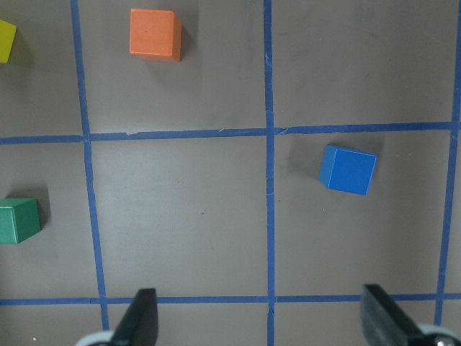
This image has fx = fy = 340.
[request] To end up at the blue block seen at (348, 169), should the green block seen at (19, 223) be nudged left or right?
(A) right
(B) left
[reply] A
[request] if the fingers only open to 0.1 meters, is the blue block seen at (348, 169) too wide for them?
(A) Yes
(B) No
[reply] B
[request] The blue block seen at (348, 169) doesn't move. Which direction in the frame, up or down, does the green block seen at (19, 223) have to travel to reach it?
(A) up
(B) down
[reply] A
